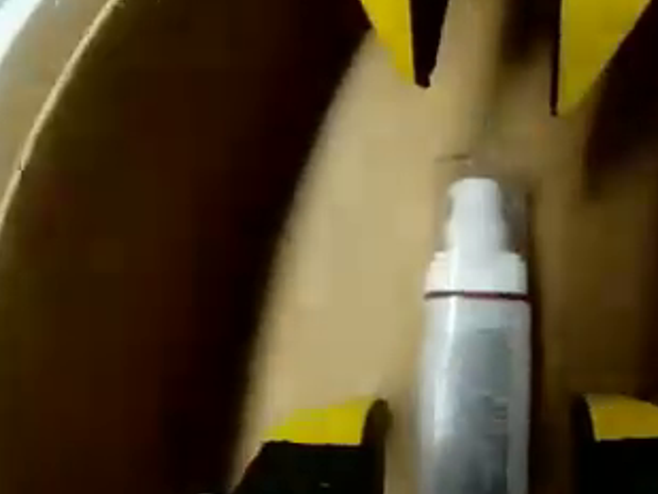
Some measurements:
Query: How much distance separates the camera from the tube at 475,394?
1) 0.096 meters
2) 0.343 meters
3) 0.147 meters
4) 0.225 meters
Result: 1) 0.096 meters
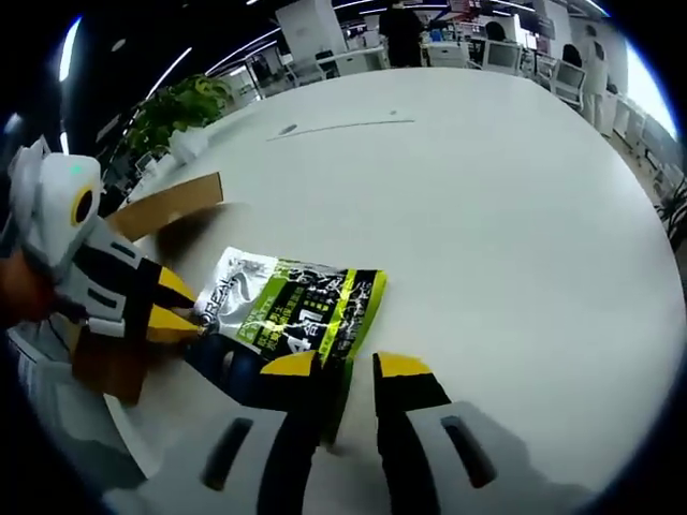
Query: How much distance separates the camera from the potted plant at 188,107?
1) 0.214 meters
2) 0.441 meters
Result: 2) 0.441 meters
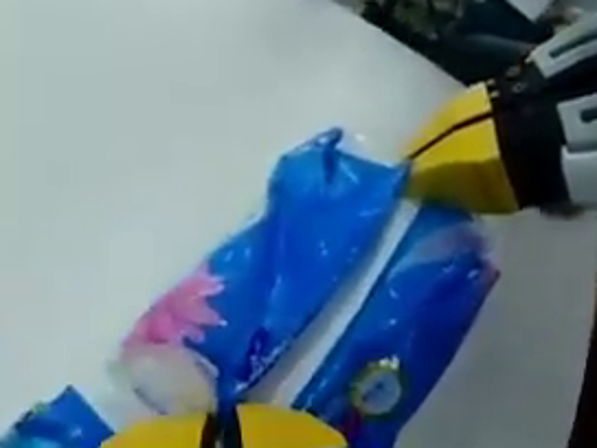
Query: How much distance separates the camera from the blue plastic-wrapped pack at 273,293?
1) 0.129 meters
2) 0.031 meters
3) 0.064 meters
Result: 1) 0.129 meters
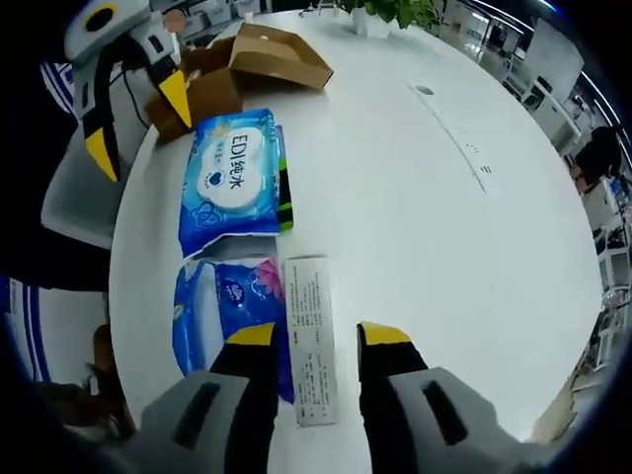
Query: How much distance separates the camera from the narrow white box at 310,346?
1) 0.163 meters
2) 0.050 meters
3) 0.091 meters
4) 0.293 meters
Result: 1) 0.163 meters
